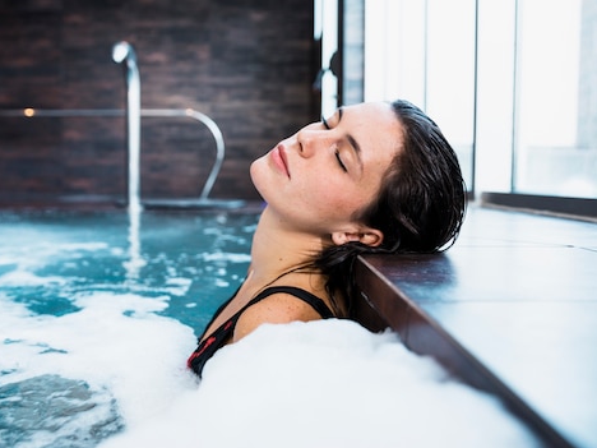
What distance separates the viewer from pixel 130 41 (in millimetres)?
8008

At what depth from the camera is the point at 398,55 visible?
4.98 metres

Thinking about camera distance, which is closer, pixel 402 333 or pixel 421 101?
pixel 402 333

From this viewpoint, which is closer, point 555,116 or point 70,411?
point 70,411

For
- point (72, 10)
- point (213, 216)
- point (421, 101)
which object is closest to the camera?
point (421, 101)

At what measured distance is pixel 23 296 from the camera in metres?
2.20

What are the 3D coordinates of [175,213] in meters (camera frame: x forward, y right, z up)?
(5.31, -1.07, 0.09)

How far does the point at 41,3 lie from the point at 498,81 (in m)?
6.71

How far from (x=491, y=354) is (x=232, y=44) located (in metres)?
7.98

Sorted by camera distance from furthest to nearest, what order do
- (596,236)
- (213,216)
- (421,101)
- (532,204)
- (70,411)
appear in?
(213,216) > (421,101) > (532,204) > (596,236) > (70,411)

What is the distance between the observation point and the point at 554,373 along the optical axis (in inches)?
22.2

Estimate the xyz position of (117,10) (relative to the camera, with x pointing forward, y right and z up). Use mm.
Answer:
(8025, -2404, 2837)

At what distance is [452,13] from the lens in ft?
13.3

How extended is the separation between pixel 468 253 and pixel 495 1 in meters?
2.63

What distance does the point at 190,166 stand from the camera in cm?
816

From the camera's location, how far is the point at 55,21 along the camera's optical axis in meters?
8.00

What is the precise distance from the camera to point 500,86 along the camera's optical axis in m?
3.55

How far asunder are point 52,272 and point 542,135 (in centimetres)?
244

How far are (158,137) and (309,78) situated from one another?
2.15 metres

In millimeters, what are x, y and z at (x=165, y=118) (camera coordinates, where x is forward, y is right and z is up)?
(8030, -1766, 1402)

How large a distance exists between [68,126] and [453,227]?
25.1 feet

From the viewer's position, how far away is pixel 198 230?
13.9ft

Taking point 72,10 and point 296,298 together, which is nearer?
point 296,298
